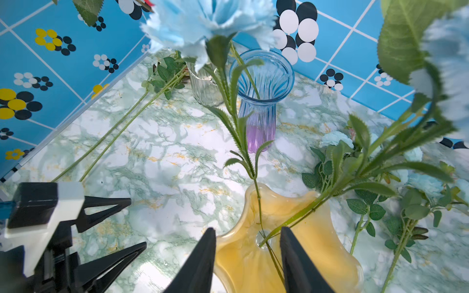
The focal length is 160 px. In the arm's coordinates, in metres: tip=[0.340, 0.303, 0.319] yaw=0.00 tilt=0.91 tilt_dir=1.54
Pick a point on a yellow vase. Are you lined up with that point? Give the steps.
Yellow vase: pixel (329, 228)
Spot straight below the gripper: (240, 232)
Error right in the image ~ 0.097 m
Error up in the image ~ 0.005 m
Image right, in the arm's axes = (cos(yaw), sin(yaw)) = (cos(0.00), sin(0.00)) = (1.000, 0.000)
Image up, in the arm's axes = (-sin(yaw), cos(yaw)) = (0.000, 1.000)
Move = error right * image right + error up * image up = 0.097 * (1.000, 0.000) + 0.005 * (0.000, 1.000) = (0.097, 0.005) m
Goal = tip + move = (0.340, 0.303) + (0.097, 0.005) = (0.437, 0.308) m
Length of the move = sqrt(0.097**2 + 0.005**2) = 0.097 m
Lined up (within 0.02 m)? 0.097 >= 0.02, so no
